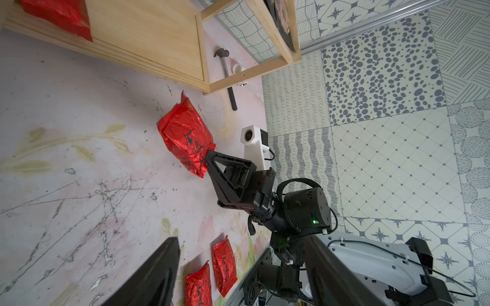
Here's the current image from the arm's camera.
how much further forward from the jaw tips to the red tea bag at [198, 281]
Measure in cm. Close to 11.3 centimeters.
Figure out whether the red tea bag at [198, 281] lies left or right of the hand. From what I can see, left.
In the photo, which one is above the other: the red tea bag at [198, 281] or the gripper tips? The gripper tips appear above the red tea bag at [198, 281] in the photo.
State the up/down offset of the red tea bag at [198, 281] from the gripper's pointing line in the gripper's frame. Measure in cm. Go 25.0 centimeters down.
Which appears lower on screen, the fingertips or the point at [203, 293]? In the photo, the point at [203, 293] appears lower than the fingertips.
